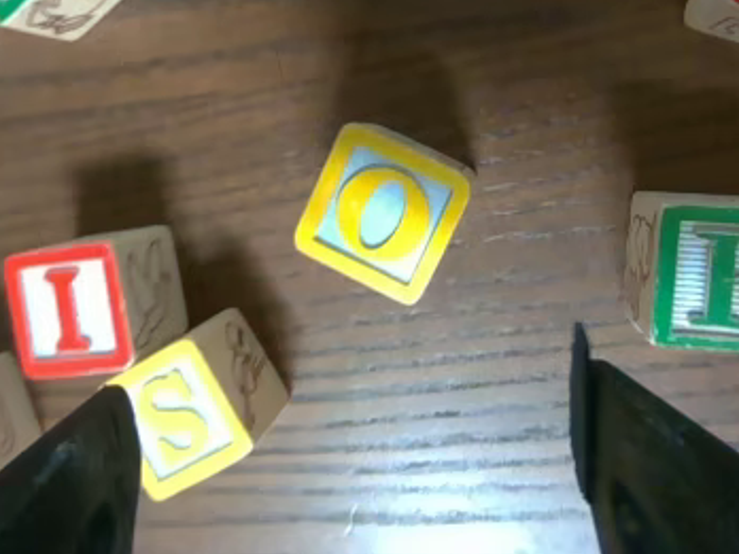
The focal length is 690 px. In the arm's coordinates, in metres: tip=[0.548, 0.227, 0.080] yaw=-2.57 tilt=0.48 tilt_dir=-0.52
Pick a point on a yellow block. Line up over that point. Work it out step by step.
Yellow block: at (374, 160)
Going straight down, the gripper lands at: (412, 323)
Offset right in the image ≈ -0.004 m
Offset up in the image ≈ 0.040 m
Image right, in the arm's axes = (cos(yaw), sin(yaw)) = (cos(-2.57), sin(-2.57)) = (-0.841, -0.541)
Image up, in the arm's axes = (-sin(yaw), cos(yaw)) = (0.541, -0.841)
Move = offset right * image right + offset up * image up = -0.004 * (-0.841, -0.541) + 0.040 * (0.541, -0.841) = (0.025, -0.031) m
Goal = tip + move = (0.548, 0.227) + (0.025, -0.031) = (0.573, 0.196) m
Length of the move = sqrt(0.025^2 + (-0.031)^2) = 0.040 m
Lined up before moving (within 0.02 m)? 0.040 >= 0.02, so no
